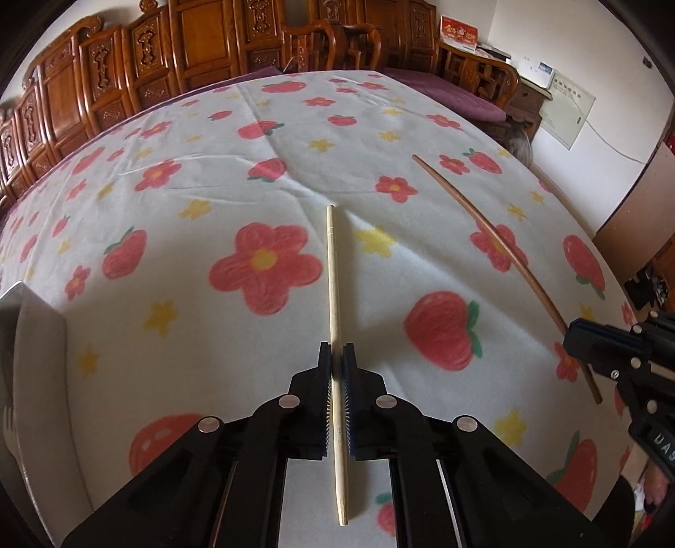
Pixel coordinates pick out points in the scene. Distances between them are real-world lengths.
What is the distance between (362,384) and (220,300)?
97 millimetres

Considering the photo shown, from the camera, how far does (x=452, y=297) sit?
0.500ft

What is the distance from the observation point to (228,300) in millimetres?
143

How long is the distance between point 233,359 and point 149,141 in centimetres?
34.7

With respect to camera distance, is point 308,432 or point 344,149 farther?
point 344,149

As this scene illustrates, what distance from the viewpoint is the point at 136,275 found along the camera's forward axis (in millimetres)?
146

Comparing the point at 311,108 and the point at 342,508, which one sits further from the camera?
the point at 311,108

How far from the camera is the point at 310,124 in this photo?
0.852ft

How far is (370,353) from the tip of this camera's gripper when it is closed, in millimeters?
18

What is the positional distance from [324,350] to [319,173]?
155 millimetres

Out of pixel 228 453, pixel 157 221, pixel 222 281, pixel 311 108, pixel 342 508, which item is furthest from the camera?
pixel 311 108

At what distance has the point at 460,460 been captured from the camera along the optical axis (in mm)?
54

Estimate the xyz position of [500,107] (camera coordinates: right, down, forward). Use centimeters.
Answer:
(70.8, -77.9, 75.5)

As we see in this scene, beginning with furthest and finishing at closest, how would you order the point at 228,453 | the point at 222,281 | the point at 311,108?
the point at 311,108 → the point at 222,281 → the point at 228,453

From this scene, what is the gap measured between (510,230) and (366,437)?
213mm

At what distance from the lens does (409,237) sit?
17.5cm

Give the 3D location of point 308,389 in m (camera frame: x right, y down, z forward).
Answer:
(-0.010, 0.037, 0.089)

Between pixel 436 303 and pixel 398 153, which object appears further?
pixel 398 153

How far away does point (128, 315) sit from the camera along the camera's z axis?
0.430 ft

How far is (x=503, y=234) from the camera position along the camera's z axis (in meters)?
0.19

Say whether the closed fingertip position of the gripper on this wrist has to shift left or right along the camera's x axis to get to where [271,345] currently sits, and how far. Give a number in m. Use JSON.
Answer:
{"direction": "left", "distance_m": 0.034}

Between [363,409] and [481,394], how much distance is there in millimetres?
87

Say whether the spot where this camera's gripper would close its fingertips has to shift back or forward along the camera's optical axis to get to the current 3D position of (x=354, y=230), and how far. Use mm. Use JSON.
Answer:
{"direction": "forward", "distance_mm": 44}

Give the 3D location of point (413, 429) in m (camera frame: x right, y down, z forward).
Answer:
(0.022, 0.042, 0.065)

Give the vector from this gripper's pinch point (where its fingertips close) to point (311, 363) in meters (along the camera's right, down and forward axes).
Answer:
(-0.013, 0.004, -0.003)

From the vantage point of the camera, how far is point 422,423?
0.07m

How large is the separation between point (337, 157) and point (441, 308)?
0.539 ft
